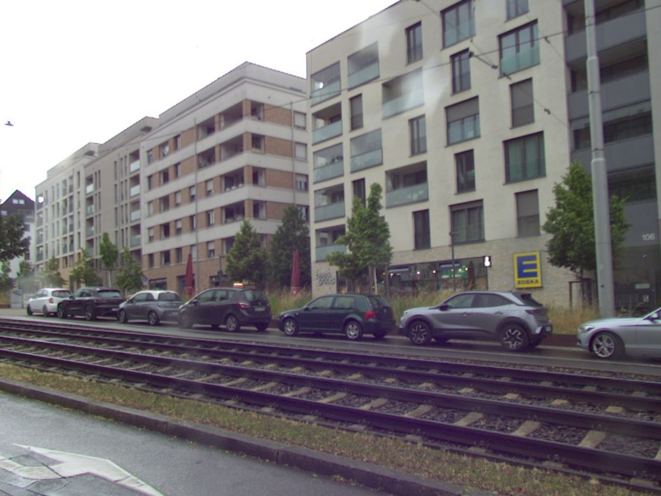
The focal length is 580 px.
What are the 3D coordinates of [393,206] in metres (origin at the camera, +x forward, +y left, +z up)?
(37.93, -3.93, 2.56)

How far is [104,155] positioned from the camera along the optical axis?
7389cm

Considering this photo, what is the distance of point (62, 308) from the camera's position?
2854 cm

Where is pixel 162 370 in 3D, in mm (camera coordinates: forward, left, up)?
(10562, 3145, -2209)

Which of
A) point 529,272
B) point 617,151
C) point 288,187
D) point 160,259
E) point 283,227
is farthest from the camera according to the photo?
point 160,259

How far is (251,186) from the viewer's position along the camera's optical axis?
5050 cm

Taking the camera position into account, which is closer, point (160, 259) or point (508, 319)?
point (508, 319)

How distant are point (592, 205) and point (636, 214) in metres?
7.13

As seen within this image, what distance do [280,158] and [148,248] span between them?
20.7 metres

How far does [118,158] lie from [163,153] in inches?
420

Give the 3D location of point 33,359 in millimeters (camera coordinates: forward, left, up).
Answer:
(10806, 5789, -2091)

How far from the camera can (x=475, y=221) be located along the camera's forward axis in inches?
1343

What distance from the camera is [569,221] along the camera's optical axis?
21282mm

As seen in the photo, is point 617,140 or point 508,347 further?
point 617,140

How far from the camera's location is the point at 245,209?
50.1m

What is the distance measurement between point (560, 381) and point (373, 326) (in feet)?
27.7

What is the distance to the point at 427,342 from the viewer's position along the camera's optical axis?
54.4 ft

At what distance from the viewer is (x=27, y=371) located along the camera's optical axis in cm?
891

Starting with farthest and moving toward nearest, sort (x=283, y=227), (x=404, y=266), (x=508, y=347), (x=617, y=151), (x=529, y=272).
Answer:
1. (x=283, y=227)
2. (x=404, y=266)
3. (x=529, y=272)
4. (x=617, y=151)
5. (x=508, y=347)

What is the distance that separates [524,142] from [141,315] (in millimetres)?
21547

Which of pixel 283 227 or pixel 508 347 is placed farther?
pixel 283 227

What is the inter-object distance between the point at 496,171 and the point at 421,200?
4.91 meters

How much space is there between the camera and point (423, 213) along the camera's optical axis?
120 ft
